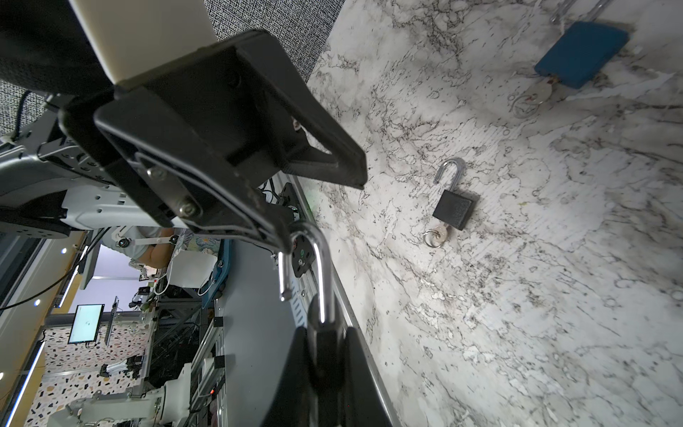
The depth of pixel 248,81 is 12 cm.
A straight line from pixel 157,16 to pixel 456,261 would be 26 cm long.
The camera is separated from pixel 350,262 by 34 cm.
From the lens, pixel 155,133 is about 8 cm away.
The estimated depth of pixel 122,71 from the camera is 10 cm.
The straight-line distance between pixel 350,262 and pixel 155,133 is 29 cm.
